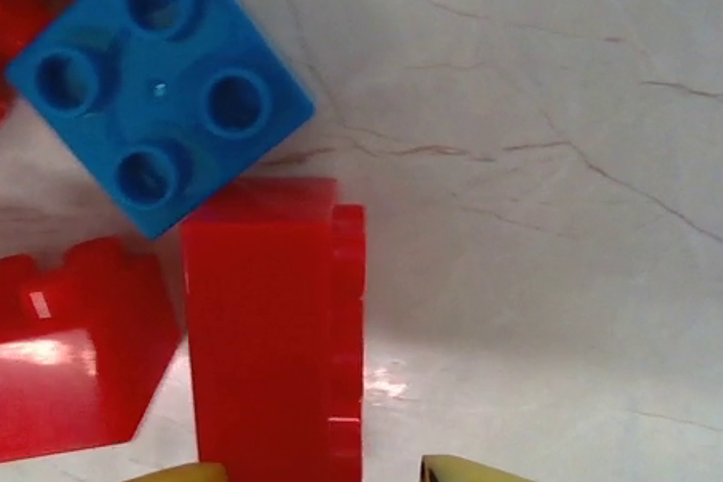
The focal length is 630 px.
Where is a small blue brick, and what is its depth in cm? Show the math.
Location: (154, 77)
Endpoints: (80, 157), (244, 12)
Size in pixels = √((244 − 80)² + (157 − 12)²) = 219 px
True size ≈ 3.0 cm
Depth = focal length × true size / size in pixels = 630 × 3.0 / 219 = 8.6 cm
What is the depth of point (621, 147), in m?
0.106
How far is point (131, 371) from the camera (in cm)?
9.2
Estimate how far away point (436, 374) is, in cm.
11.9
